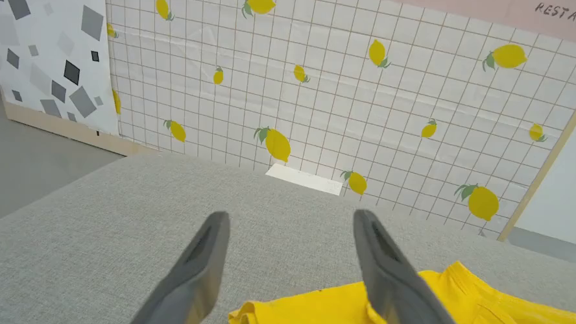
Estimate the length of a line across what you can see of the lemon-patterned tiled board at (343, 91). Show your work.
Physical size: about 120.4 cm
Edges: (111, 32), (552, 145)
Size in the image = sqrt((552 - 111)^2 + (145 - 32)^2) = 455 px
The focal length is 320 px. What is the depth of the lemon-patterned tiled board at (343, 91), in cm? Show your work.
Distance from the camera = focal length * physical size / size in the image = 320 * 120.4 / 455 = 84.7 cm
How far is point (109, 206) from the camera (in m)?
0.326
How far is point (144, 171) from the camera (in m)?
0.406
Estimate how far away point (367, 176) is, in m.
0.893
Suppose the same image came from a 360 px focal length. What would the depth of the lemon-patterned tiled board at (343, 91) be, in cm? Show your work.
Distance from the camera = focal length * physical size / size in the image = 360 * 120.4 / 455 = 95.3 cm
